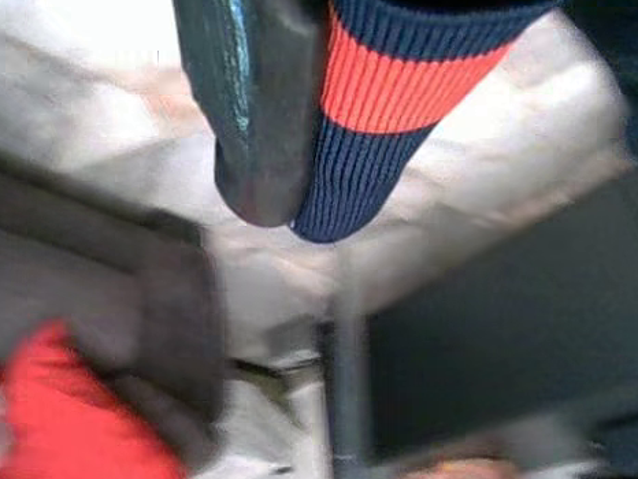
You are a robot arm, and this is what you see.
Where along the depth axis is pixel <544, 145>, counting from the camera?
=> 115.2 cm
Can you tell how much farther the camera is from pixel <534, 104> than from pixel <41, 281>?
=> 18.4 cm
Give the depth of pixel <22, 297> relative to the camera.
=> 84.5 cm
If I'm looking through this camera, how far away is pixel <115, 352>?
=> 90.0 cm
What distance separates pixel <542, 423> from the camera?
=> 90.1 cm
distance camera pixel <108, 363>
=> 88.9 cm
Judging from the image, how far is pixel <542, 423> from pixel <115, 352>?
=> 71.4 cm
